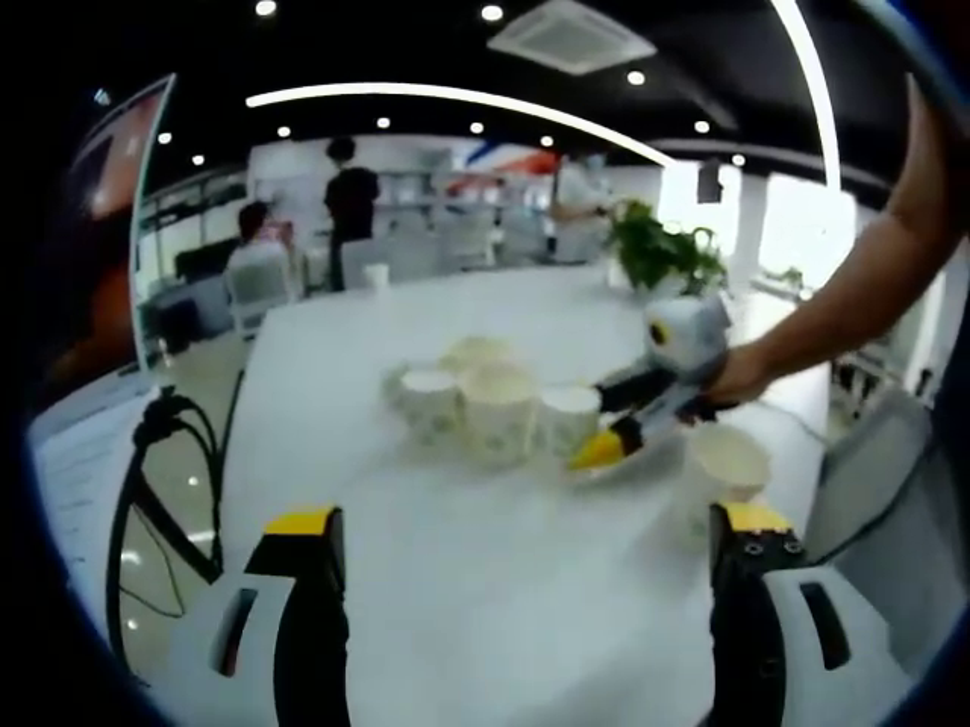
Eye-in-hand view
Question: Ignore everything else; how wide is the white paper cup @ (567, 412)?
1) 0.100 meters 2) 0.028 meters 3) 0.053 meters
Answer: 3) 0.053 meters

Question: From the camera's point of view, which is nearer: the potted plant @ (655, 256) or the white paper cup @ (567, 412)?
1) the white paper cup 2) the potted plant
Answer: 1) the white paper cup

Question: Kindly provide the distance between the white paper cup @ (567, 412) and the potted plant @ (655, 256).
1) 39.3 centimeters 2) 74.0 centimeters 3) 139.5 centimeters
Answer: 2) 74.0 centimeters

